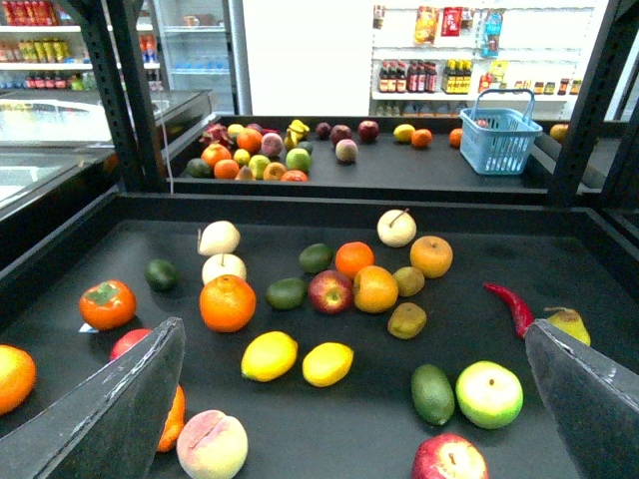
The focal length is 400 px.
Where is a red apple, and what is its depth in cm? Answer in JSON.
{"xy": [444, 456], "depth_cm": 44.5}
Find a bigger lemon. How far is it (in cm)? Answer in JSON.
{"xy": [270, 356], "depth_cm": 59.9}
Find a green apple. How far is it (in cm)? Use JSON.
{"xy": [489, 391], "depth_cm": 53.5}
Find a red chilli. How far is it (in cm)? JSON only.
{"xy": [522, 314], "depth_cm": 72.5}
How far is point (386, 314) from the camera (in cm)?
74.7
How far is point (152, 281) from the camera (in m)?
0.78
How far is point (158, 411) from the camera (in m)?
0.09
